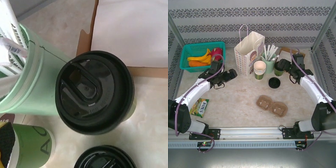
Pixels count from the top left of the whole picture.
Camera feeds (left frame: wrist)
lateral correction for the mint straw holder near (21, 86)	left
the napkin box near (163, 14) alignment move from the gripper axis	right by 11.1 centimetres, then up by 3.2 centimetres
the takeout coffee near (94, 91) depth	16.4 centimetres
